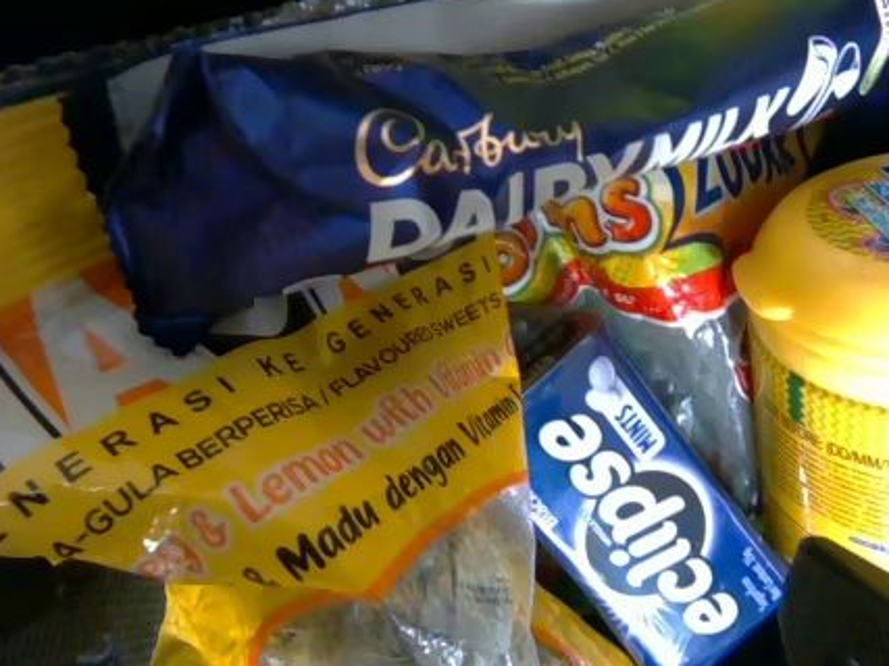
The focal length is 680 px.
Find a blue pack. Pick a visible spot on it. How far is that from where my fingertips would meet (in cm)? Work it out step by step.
Where the fingertips would meet: pixel (460, 571), depth ≈ 9.5 cm
Blue pack: pixel (644, 529), depth ≈ 13.4 cm
Ahead = object depth − fingertip depth = 13.4 − 9.5 = 3.9 cm
Right of the fingertips ≈ 3.6 cm
Down from the fingertips ≈ 0.6 cm
Distance = √(ahead² + right² + down²) = √(3.9² + 3.6² + 0.6²) = 5.3 cm
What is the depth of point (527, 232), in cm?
13.1
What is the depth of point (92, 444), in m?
0.08
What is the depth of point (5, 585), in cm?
8.0
